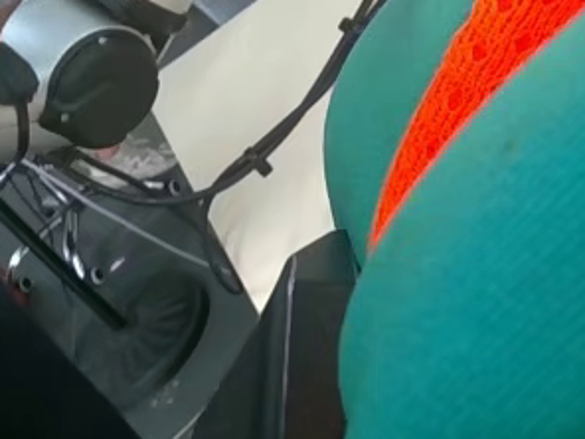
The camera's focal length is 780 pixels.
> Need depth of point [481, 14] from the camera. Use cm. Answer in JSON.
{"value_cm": 6.7}
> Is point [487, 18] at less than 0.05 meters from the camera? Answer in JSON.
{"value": false}
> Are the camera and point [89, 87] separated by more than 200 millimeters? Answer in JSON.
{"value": true}
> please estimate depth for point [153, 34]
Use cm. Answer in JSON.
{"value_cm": 38.5}
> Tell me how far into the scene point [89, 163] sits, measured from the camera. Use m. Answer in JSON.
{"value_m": 0.432}
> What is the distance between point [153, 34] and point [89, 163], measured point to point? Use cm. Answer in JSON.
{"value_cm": 8.7}
